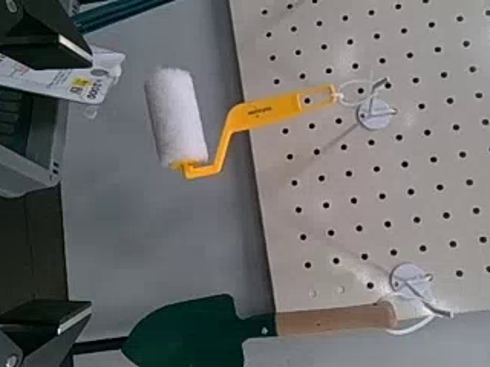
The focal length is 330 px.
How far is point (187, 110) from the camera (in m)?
0.269
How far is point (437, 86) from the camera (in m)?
0.347
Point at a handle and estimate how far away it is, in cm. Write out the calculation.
Location: (368, 317)
Opposite edges: (276, 322), (393, 314)
Size in pixels = sqrt((393 - 276)^2 + (322 - 314)^2) = 117 px
Actual size: about 8.7 cm
Depth = focal length * actual size / size in pixels = 330 * 8.7 / 117 = 24.5 cm
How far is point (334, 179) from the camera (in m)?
0.351
